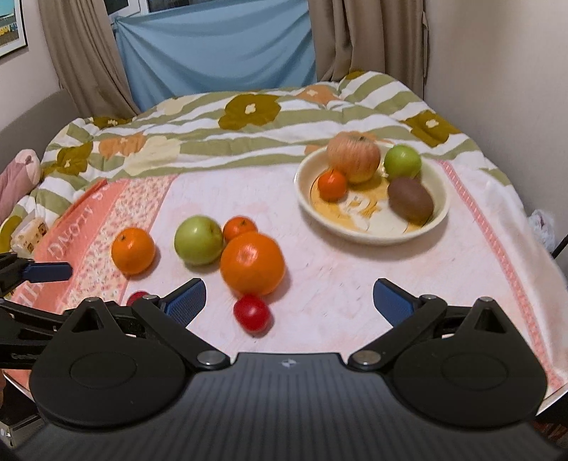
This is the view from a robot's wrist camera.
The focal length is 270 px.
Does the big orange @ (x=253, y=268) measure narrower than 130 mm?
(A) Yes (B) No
(A)

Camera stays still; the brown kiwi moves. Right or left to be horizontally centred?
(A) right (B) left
(B)

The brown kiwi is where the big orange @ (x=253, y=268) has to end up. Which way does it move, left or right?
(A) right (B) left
(A)

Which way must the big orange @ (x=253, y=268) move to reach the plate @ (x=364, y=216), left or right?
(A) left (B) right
(B)

